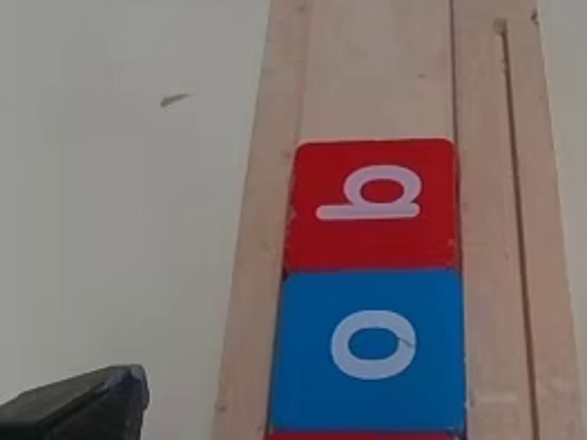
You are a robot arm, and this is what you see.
How much is the width of the blue block located at (367,342)? Answer in mm. Tell me briefly. -> 31 mm wide.
Given the blue block located at (367,342) and the wooden tray located at (398,41), return the one closer to the camera. Tell me briefly. -> The blue block, I think.
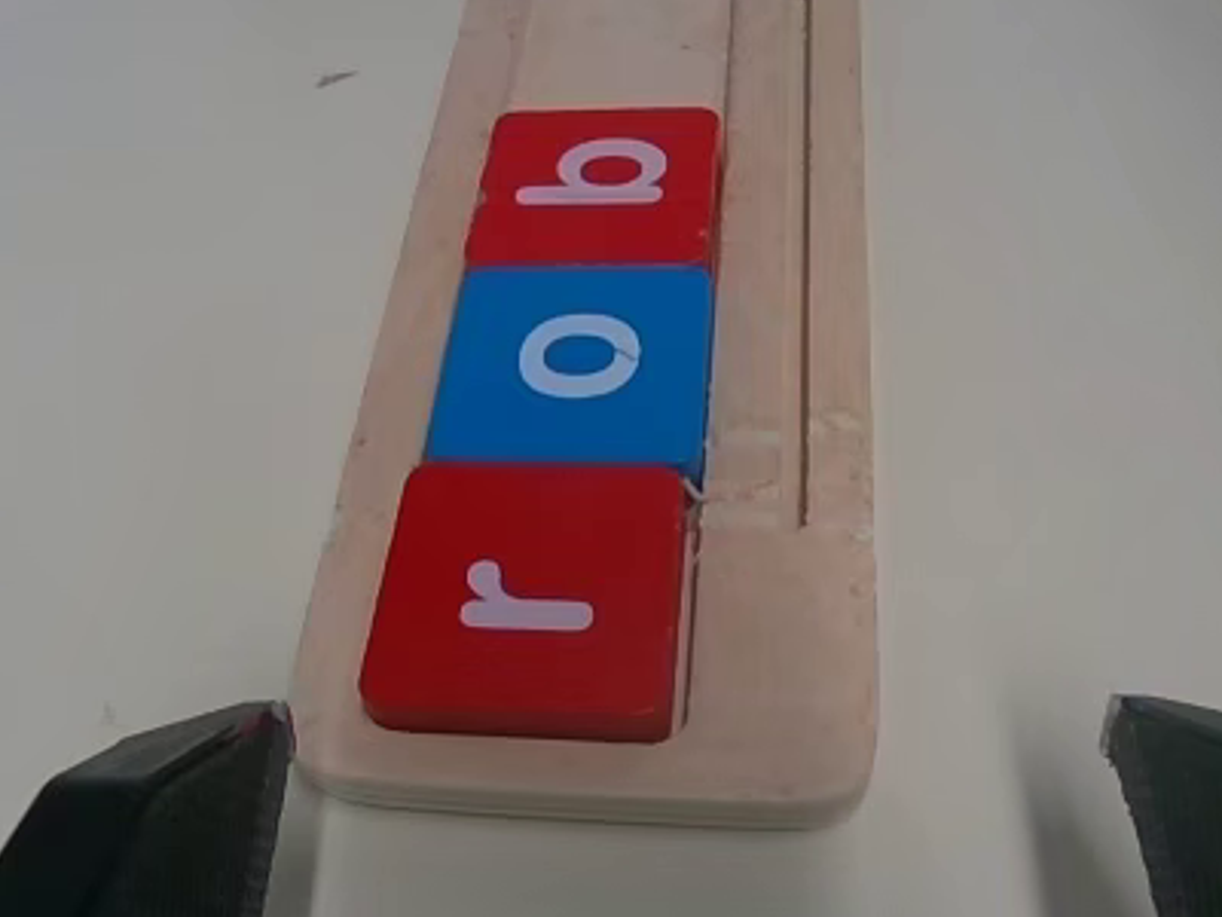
Given the blue block located at (575,365) and the wooden tray located at (609,1), return the one closer to the camera. Tell me briefly. -> The blue block, I think.
